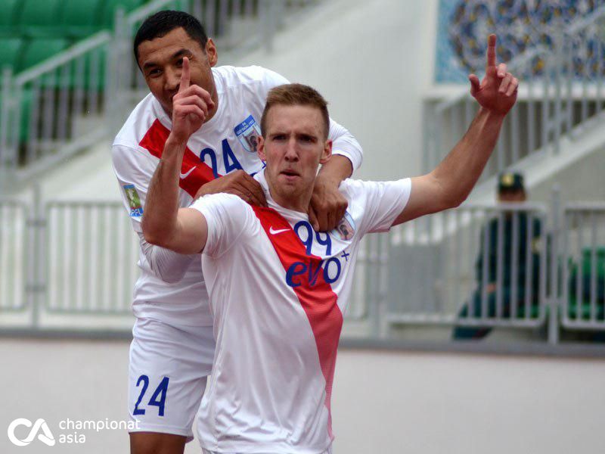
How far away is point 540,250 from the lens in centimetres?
1509

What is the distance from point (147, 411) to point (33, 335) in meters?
7.27

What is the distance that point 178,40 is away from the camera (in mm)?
7504

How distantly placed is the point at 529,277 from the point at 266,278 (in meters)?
8.38

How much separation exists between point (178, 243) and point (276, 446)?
808mm

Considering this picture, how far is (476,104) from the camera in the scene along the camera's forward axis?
19.5m

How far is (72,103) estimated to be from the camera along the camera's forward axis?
22.2m

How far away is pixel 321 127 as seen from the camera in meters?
7.06

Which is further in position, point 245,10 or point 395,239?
point 245,10

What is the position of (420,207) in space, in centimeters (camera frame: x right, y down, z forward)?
(42, -7, 779)

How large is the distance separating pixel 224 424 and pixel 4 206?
10.3 meters

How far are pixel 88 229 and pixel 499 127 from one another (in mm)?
9212

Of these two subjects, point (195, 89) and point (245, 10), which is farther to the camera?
point (245, 10)

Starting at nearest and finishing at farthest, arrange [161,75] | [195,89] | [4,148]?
[195,89], [161,75], [4,148]

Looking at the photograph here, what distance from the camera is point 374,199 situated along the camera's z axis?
25.3 ft

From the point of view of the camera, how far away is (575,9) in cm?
2059

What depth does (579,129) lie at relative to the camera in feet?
63.0

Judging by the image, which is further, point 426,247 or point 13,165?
point 13,165

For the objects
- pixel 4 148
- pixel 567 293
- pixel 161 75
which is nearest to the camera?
pixel 161 75

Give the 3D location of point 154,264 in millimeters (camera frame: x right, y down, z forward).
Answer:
(-518, 131, 7719)

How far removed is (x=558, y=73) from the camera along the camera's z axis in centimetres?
1908

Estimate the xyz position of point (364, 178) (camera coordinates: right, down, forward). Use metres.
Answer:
(0.60, -0.47, 21.34)

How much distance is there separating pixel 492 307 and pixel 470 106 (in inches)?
160
